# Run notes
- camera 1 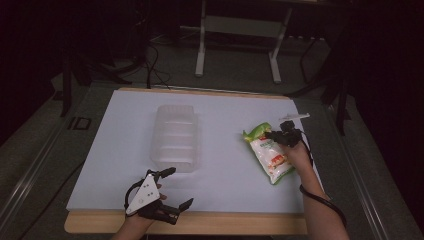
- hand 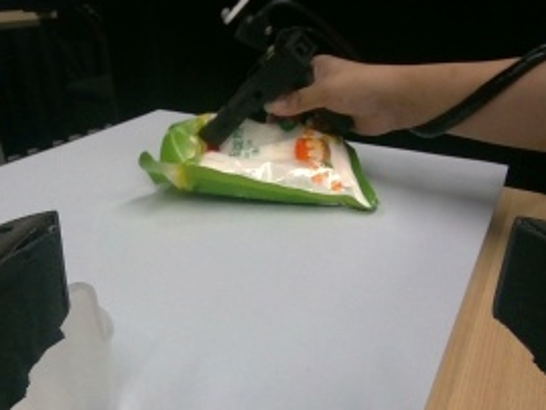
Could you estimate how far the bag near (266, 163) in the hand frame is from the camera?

42.0 cm.

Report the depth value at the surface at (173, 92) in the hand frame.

132.8 cm.

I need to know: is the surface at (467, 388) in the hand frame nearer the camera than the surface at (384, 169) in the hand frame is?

Yes.

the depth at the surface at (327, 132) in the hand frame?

45.4 cm.

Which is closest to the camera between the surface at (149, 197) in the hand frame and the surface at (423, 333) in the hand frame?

The surface at (423, 333) in the hand frame.

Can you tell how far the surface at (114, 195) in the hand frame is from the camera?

43.2 cm.

